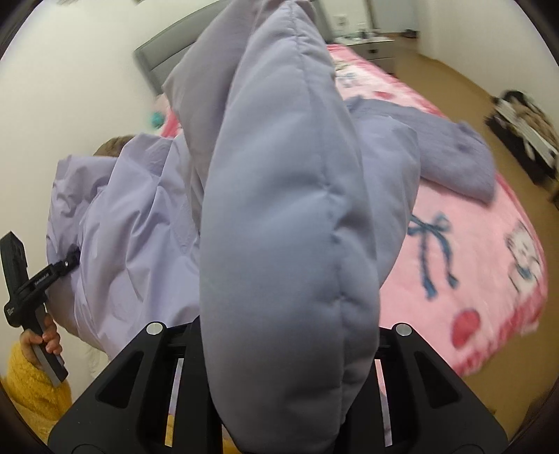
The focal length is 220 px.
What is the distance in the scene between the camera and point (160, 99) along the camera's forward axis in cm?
131.6

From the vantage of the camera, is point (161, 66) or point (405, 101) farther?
point (161, 66)

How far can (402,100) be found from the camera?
2.022ft

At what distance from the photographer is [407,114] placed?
49.0cm

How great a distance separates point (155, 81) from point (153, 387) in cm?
208.5

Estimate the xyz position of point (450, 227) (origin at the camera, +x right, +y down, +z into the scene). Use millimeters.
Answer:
(376, 9, 361)

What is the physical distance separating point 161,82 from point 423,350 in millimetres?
2092

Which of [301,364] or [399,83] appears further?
[399,83]

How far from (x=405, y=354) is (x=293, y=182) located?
69 mm

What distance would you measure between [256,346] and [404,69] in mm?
2620

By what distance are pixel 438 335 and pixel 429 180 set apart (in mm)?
355

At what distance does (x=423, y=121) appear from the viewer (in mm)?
465

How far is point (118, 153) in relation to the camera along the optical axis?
706mm

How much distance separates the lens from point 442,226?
0.37m

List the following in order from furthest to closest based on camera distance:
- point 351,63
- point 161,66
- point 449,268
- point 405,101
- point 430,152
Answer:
point 161,66
point 351,63
point 405,101
point 430,152
point 449,268

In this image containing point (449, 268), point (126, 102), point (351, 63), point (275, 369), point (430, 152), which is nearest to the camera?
point (275, 369)

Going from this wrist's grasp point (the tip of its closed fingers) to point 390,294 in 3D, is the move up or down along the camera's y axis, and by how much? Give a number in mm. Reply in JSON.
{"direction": "down", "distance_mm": 98}

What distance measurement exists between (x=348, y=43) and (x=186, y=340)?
1.94 m

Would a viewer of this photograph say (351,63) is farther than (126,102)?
No

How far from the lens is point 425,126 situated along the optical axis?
17.82 inches

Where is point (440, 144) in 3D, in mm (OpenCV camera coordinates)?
(420, -202, 415)

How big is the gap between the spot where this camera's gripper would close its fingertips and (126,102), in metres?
1.64

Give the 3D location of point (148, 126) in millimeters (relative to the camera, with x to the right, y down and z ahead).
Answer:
(-959, -715, 1277)

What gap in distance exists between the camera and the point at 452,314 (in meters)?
0.28

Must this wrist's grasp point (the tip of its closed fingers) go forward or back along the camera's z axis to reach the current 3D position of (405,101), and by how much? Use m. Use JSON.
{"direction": "forward", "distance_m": 0.481}

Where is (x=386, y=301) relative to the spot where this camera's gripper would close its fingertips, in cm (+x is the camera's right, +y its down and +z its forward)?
(20.1, 10.9, 21.7)

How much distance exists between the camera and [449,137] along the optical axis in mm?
425
